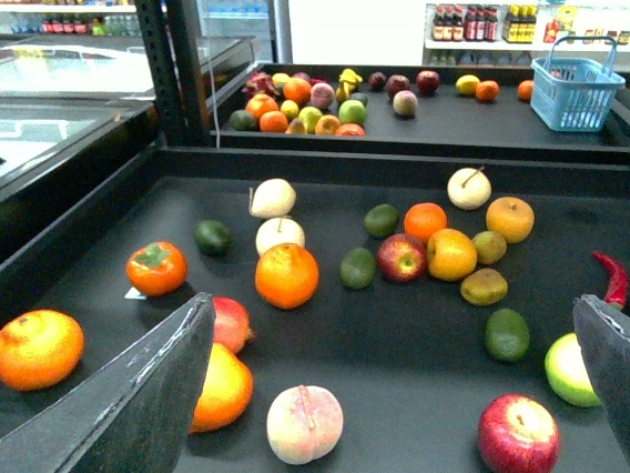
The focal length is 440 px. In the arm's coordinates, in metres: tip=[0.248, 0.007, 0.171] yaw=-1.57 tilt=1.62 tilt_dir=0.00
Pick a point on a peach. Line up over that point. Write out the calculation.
Peach: pixel (304, 420)
Spot straight below the gripper: below the picture
Gap right in the picture ≈ -0.072 m
Gap up in the picture ≈ 0.243 m
Picture right, in the arm's axes = (cos(yaw), sin(yaw)) = (cos(-1.57), sin(-1.57)) = (0.001, -1.000)
Picture up, in the arm's axes = (-sin(yaw), cos(yaw)) = (1.000, 0.001)
Move = gap right × picture right + gap up × picture up = -0.072 × (0.001, -1.000) + 0.243 × (1.000, 0.001) = (0.243, 0.072) m
Target = tip + move = (0.248, 0.007) + (0.243, 0.072) = (0.491, 0.079) m
Distance to move = √(0.243² + 0.072²) = 0.253 m
Lined up to begin with (within 0.02 m)? 0.253 ≥ 0.02, so no
